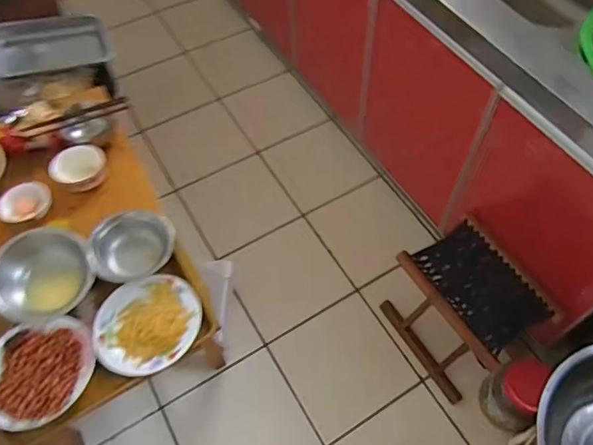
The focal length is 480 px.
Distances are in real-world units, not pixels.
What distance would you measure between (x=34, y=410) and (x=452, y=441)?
94.4cm

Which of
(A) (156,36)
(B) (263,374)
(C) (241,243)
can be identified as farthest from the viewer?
(A) (156,36)

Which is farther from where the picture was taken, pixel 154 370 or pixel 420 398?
pixel 420 398

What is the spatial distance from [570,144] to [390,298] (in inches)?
28.50

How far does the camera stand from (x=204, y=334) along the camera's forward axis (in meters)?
0.960

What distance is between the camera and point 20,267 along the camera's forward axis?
3.266ft

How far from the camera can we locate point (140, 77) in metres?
1.945

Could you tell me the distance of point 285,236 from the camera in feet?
5.035

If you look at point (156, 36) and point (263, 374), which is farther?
point (156, 36)

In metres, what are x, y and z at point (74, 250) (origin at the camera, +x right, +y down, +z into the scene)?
(-0.451, 0.056, 1.016)

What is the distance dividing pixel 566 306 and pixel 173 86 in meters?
1.572

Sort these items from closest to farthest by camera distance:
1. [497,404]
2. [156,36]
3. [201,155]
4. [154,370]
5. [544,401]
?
[544,401] < [154,370] < [497,404] < [201,155] < [156,36]

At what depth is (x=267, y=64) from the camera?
203.6 centimetres

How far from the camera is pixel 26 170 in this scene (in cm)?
112.2

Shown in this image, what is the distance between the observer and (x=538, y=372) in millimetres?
1053

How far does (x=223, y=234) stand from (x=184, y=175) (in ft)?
1.033

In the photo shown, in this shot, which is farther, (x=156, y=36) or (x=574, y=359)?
(x=156, y=36)

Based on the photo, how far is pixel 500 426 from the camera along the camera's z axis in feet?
3.934

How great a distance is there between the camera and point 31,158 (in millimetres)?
1155

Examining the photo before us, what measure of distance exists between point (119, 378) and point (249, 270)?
58.4 cm

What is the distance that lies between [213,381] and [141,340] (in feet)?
1.418

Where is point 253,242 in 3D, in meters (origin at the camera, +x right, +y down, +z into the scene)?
(-0.132, 0.061, 1.518)

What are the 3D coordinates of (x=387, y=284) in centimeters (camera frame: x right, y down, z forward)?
(27.2, 18.4, 143.0)
